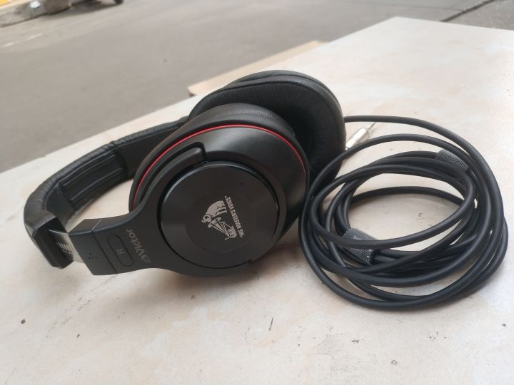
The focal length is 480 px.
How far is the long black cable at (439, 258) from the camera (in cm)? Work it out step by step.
Edge pixels: (298, 222), (507, 222)
Real span across the view ≈ 12.5 cm
Span in pixels = 507 − 298 = 209 px
Depth = focal length × real span ÷ span in pixels = 480 × 12.5 ÷ 209 = 28.7 cm
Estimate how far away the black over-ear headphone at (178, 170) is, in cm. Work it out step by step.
Edge pixels: (46, 260), (343, 113)
Real span across the view ≈ 20.0 cm
Span in pixels = √((343 − 46)² + (260 − 113)²) = 331 px
Depth = focal length × real span ÷ span in pixels = 480 × 20.0 ÷ 331 = 29.0 cm
